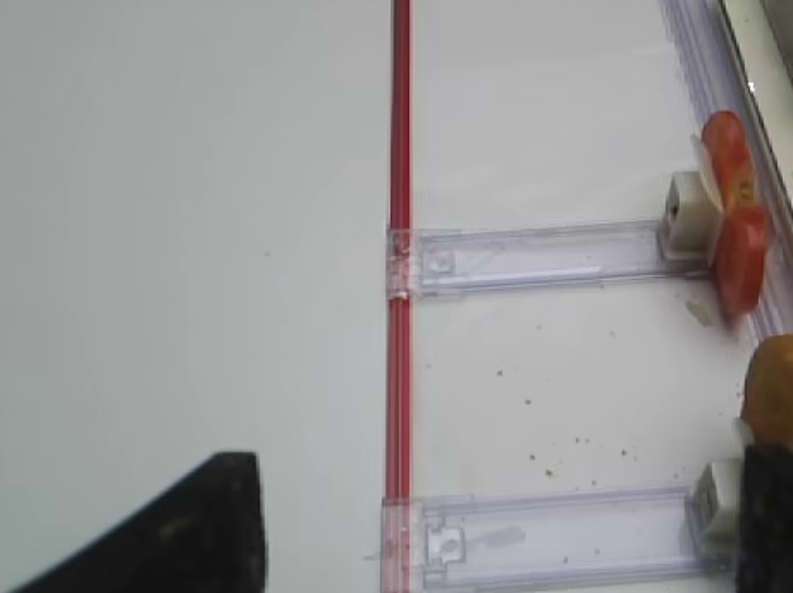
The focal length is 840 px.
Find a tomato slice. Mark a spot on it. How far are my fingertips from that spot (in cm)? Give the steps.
Where the fingertips would meet: pixel (502, 506), depth ≈ 12.1 cm
Tomato slice: pixel (743, 236), depth ≈ 34.5 cm
Ahead = object depth − fingertip depth = 34.5 − 12.1 = 22.4 cm
Right of the fingertips ≈ 10.0 cm
Down from the fingertips ≈ -5.9 cm
Distance = √(ahead² + right² + down²) = √(22.4² + 10.0² + (-5.9)²) = 25.2 cm
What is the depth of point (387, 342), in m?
0.385
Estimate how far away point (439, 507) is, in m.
0.340
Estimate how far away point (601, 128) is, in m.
0.456
